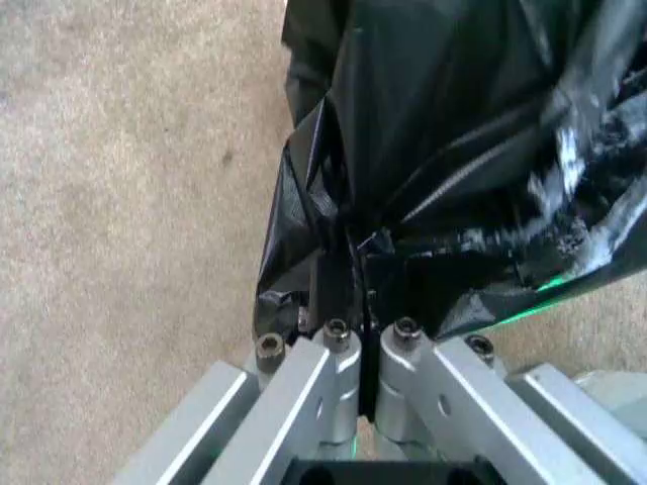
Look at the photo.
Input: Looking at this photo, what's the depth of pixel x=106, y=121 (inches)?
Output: approx. 17.4 inches
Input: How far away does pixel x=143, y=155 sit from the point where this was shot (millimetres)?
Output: approx. 438 millimetres
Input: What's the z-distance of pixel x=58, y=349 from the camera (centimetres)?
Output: approx. 37.6 centimetres
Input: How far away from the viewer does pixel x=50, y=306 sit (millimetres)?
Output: approx. 384 millimetres
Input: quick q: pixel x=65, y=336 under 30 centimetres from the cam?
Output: no
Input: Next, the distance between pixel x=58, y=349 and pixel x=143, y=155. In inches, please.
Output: approx. 8.0 inches
